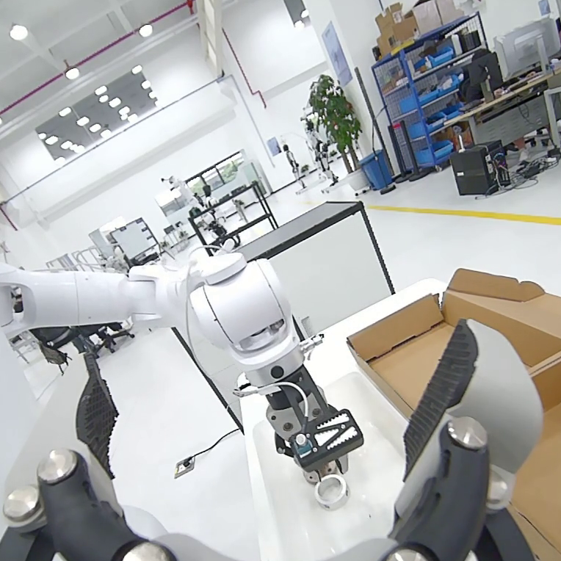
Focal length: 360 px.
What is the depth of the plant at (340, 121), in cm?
505.0
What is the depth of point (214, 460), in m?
1.96
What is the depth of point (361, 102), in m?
4.76
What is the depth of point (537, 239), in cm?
226.7
